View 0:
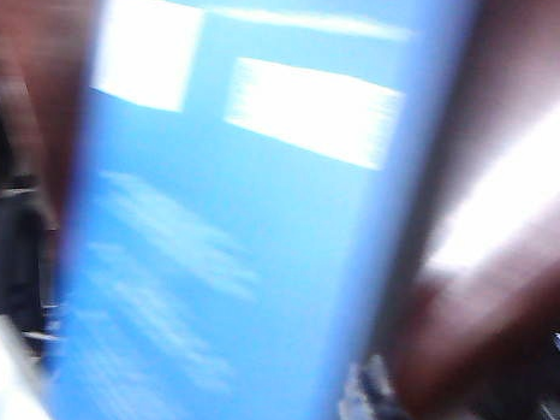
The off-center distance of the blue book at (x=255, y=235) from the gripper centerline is 0.025 m to the right.
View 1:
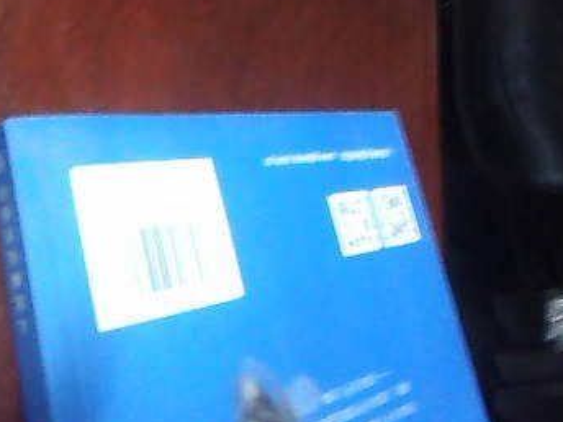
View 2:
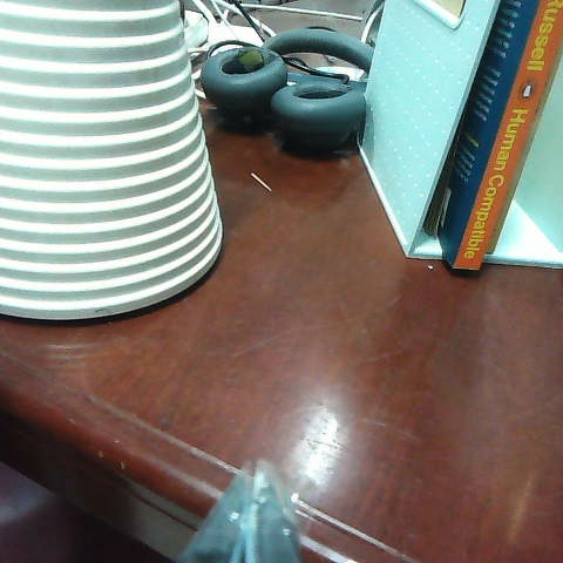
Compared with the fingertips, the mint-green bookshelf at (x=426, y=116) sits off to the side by 0.083 m to the right.
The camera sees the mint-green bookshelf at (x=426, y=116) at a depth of 0.356 m.
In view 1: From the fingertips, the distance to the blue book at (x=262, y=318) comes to 0.111 m.
